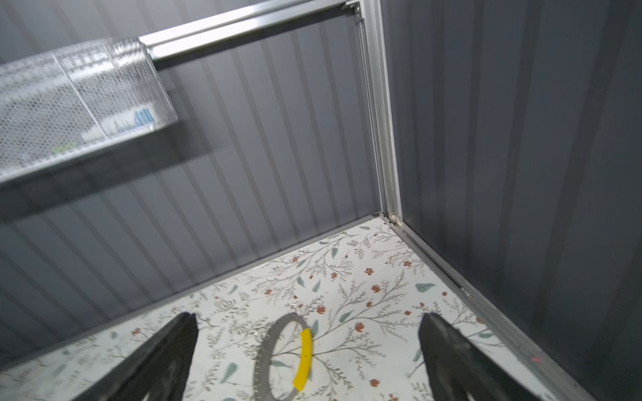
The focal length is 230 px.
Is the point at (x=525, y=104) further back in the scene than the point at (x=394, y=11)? no
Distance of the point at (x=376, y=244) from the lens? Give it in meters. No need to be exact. 0.52
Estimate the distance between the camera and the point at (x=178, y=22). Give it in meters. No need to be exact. 0.36
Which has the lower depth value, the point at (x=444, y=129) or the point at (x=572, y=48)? point at (x=572, y=48)
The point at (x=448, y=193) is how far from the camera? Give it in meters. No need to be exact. 0.41
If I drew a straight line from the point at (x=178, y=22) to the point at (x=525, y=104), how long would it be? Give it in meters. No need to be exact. 0.50
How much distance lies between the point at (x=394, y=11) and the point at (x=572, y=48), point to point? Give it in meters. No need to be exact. 0.27
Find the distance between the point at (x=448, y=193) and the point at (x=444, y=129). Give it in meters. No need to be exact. 0.10
